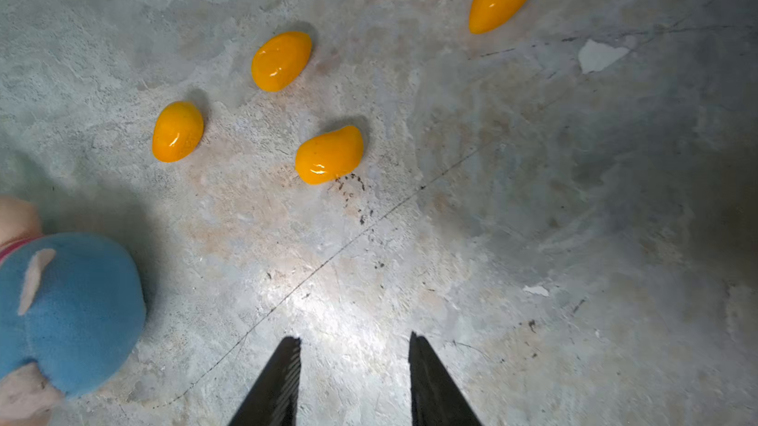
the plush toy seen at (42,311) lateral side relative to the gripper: Left.
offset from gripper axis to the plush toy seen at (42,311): Left 151 mm, then down 35 mm.
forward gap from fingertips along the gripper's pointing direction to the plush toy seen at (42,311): 45 mm.
